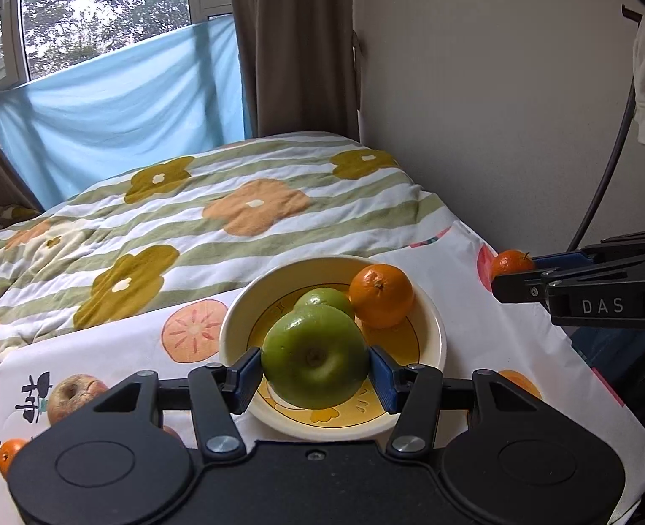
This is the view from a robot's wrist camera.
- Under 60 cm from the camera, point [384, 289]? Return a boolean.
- True
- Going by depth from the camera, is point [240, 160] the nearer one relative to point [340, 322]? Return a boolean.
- False
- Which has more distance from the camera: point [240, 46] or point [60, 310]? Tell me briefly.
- Point [240, 46].
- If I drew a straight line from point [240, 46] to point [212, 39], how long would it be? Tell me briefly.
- The distance is about 16.7 cm.
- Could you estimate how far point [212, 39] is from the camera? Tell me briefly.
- Roughly 111.7 cm.
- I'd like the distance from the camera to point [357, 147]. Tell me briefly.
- 113.3 cm or so.
